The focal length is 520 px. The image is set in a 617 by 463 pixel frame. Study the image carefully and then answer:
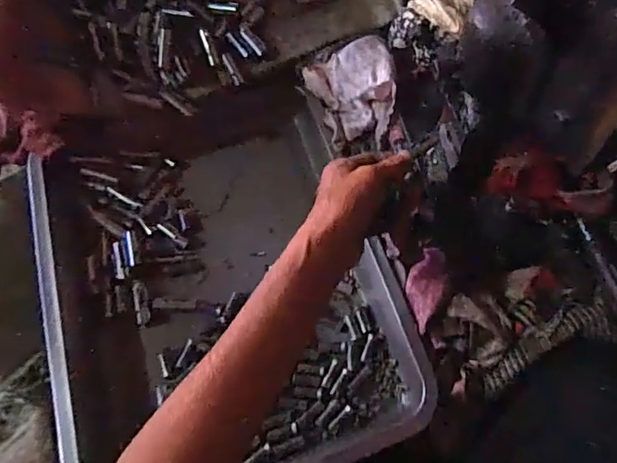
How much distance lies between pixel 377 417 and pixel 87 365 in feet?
0.79

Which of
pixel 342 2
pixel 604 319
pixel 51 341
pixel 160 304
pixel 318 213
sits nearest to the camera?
pixel 318 213

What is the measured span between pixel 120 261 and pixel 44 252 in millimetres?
59

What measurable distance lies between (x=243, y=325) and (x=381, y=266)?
0.17 meters

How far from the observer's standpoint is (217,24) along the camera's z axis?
21.04 inches

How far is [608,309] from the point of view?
0.42 m

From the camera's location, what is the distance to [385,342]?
48.1 centimetres

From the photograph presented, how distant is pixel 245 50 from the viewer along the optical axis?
53.3 centimetres

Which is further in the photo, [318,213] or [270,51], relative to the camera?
[270,51]

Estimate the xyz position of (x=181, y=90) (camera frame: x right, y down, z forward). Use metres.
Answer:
(-0.123, -0.141, 0.532)

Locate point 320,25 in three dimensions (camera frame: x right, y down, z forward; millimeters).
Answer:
(14, -223, 551)

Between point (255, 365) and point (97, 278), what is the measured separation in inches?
9.03

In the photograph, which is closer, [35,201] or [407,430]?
[407,430]

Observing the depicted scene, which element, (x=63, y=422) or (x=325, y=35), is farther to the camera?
(x=325, y=35)

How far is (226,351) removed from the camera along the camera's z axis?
1.077 ft

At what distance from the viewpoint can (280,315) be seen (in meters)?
0.35

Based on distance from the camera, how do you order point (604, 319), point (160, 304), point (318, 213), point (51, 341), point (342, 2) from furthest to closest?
point (342, 2) → point (160, 304) → point (51, 341) → point (604, 319) → point (318, 213)

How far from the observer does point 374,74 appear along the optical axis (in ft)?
1.60

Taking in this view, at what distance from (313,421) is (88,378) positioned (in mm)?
184

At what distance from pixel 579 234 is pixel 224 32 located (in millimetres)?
399

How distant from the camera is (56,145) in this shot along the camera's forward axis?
1.698 feet

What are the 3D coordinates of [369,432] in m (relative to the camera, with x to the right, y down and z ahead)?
(0.054, 0.169, 0.452)

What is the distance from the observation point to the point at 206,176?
1.831 feet
